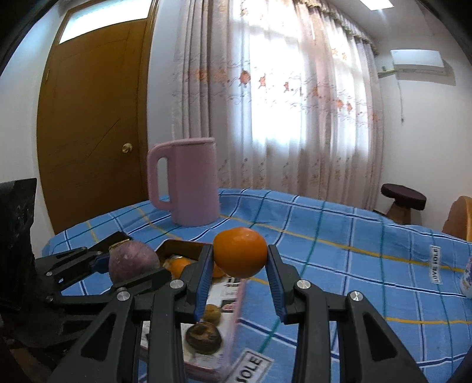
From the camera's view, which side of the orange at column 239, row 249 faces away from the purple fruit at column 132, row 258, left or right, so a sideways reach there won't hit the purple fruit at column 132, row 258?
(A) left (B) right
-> (B) right
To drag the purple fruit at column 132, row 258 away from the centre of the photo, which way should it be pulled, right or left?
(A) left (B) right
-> (A) left
